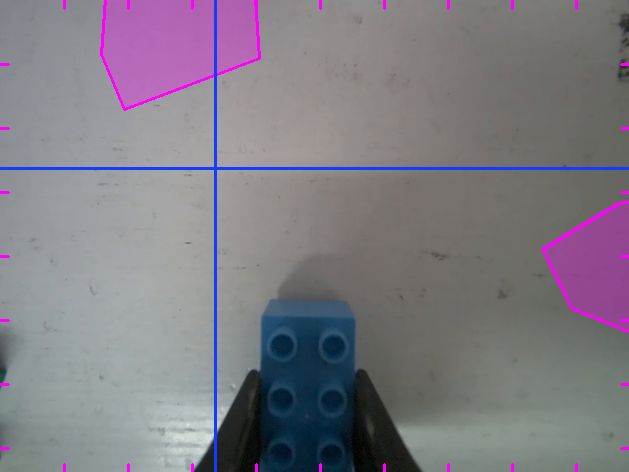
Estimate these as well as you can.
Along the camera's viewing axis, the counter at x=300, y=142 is 11.2 centimeters out.
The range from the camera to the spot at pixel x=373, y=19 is 11.4 centimeters.
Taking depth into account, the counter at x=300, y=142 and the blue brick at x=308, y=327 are 6.9 centimeters apart.
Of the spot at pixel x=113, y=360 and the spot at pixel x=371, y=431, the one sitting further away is the spot at pixel x=113, y=360.
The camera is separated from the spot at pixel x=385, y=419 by 7.2 centimeters.
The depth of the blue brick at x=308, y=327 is 8.8 centimeters.
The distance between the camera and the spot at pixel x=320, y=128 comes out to 11.2 centimeters.
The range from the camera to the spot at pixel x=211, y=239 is 11.0 centimeters.
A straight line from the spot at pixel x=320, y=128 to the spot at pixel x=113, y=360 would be 12.5 centimeters long.
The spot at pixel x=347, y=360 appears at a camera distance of 8.8 centimeters.
